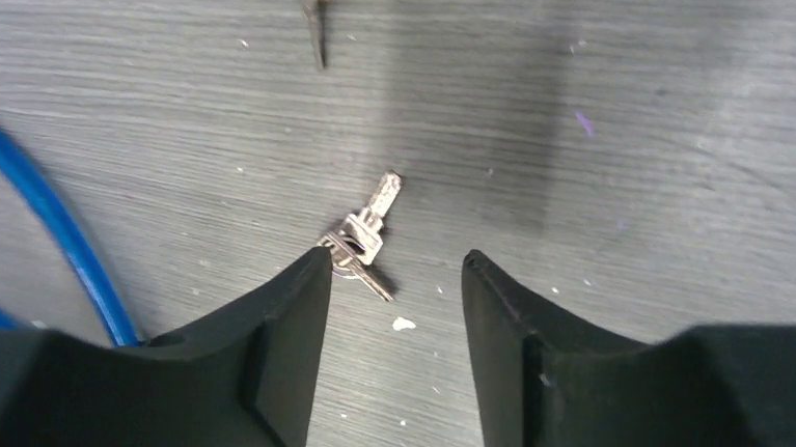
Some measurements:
Q1. Do you know how far the fingertips are from the key located at column 367, row 234, in inches?
A1. Distance is 1.3 inches.

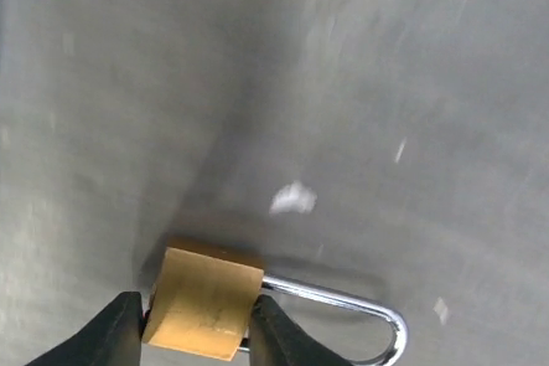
Q2. Do you know how far the fingertips are from the silver shackle located at column 360, row 325, in inches?
A2. Distance is 2.2 inches.

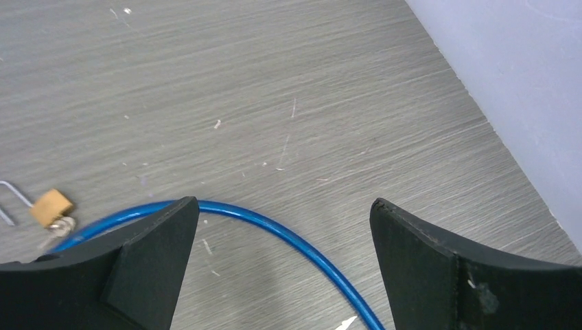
Q3. Do you know how far the fingertips are from the padlock located at column 51, row 207, in inches?
A3. Distance is 10.0 inches.

